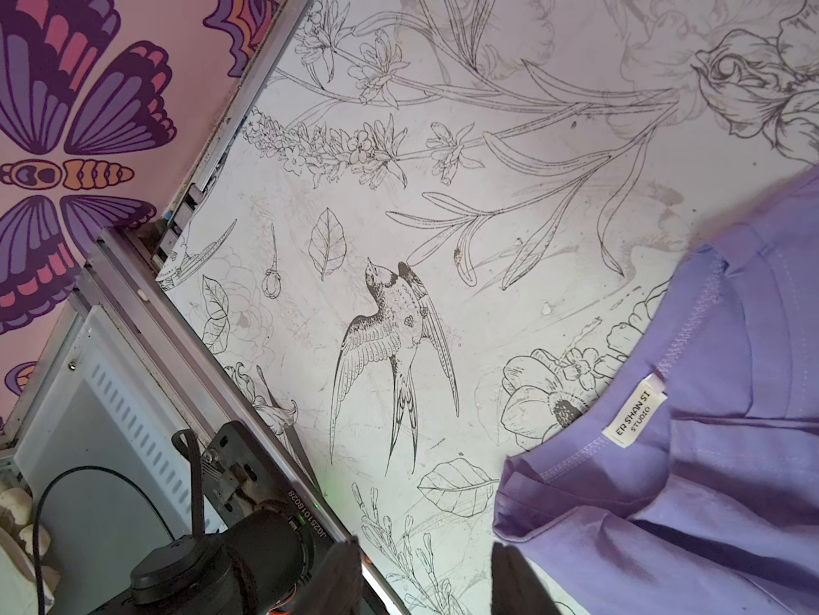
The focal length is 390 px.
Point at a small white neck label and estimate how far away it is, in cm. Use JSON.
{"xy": [648, 398], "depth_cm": 23.7}
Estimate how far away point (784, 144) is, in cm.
20.8
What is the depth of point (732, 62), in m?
0.21
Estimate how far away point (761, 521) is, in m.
0.22
